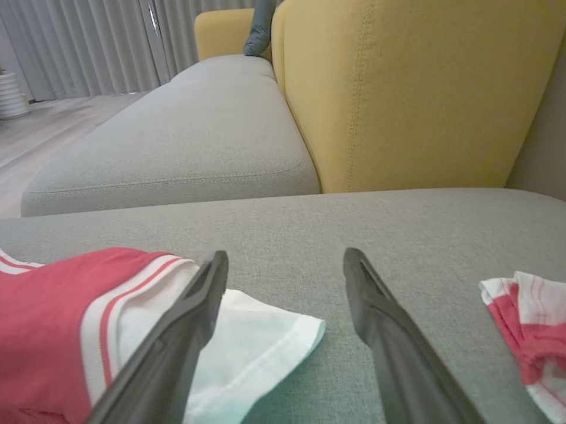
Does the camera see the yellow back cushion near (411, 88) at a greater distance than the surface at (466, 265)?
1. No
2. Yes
2
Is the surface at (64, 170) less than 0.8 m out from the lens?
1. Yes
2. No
1
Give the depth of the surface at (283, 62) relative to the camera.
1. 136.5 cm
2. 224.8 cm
1
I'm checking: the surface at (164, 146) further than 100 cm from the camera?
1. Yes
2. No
2
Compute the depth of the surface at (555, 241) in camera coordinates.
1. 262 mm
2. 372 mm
1
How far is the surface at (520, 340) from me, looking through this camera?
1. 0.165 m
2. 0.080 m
1
